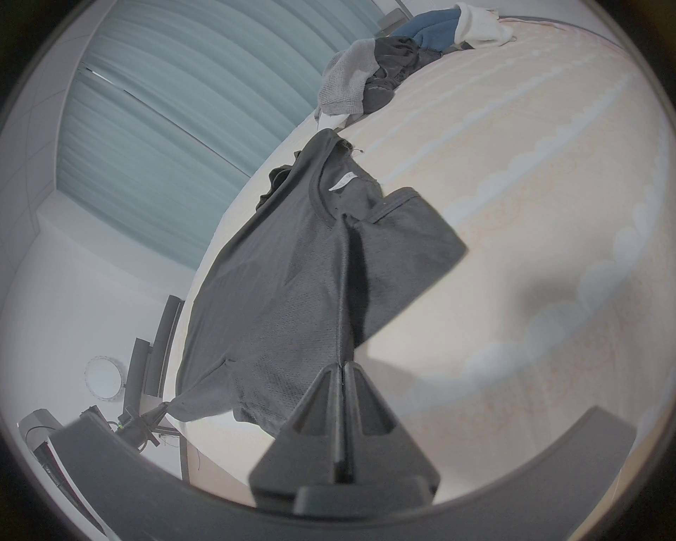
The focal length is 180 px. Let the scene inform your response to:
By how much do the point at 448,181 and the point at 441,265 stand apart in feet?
0.207

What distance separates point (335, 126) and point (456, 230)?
32.3cm

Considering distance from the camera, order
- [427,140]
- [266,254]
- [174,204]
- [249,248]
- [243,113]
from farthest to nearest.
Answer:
1. [174,204]
2. [243,113]
3. [249,248]
4. [266,254]
5. [427,140]

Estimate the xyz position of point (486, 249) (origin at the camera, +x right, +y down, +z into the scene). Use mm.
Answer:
(73, -10, 74)

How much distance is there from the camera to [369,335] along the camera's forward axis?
9.9 centimetres

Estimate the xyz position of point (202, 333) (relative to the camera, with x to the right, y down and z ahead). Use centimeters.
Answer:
(-28.0, 13.0, 31.4)

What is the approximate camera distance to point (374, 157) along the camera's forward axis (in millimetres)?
176

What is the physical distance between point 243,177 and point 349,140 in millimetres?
1559

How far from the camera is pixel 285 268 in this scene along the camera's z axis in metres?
0.180

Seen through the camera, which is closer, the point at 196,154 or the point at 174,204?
the point at 196,154

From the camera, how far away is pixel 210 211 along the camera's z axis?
5.127 feet

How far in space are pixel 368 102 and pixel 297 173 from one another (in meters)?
0.174

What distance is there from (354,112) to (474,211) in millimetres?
280

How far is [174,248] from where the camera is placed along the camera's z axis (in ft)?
5.834

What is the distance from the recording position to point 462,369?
6.1 centimetres

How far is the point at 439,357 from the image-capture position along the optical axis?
0.230 feet

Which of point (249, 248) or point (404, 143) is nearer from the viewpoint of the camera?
point (404, 143)

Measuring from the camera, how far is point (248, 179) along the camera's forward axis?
1415 millimetres

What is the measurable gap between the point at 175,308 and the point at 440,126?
262.7 cm

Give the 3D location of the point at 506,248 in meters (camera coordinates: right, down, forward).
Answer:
(0.080, -0.011, 0.067)

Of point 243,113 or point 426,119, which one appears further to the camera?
point 243,113

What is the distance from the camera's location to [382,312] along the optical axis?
0.323 ft

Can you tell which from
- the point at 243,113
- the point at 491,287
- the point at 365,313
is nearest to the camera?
the point at 491,287
